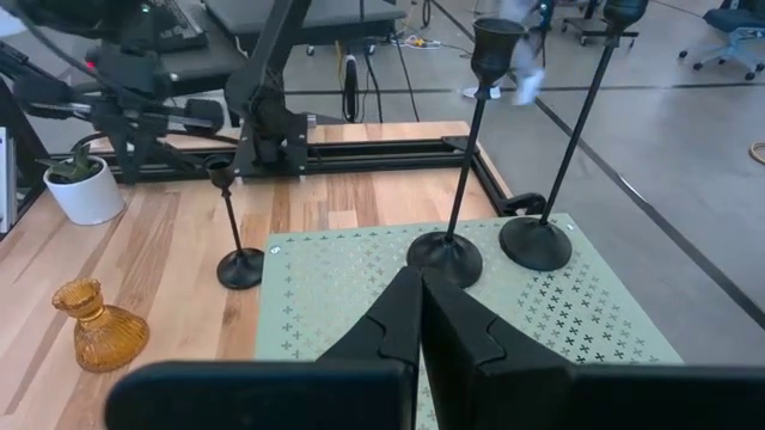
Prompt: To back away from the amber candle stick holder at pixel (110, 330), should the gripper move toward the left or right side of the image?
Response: Right.

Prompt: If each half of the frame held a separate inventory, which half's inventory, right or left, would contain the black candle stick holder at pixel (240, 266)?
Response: Left.

